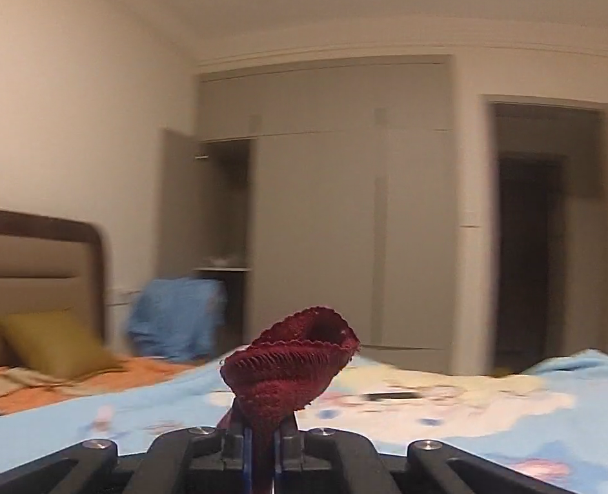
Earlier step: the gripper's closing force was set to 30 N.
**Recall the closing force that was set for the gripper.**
The closing force was set to 30 N.

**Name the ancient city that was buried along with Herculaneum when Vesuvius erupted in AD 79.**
Pompeii

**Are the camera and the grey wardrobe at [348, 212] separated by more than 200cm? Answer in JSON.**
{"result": true}

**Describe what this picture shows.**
A gripper holds up a dark red piece of fabric above a bed with a light blue patterned cover, with a wardrobe and a doorway in the background.

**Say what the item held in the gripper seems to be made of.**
It seems to be made of soft, textured fabric.

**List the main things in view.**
Red fabric, gripper, bed, cushion, headboard, wardrobe, blue cloth, doorway

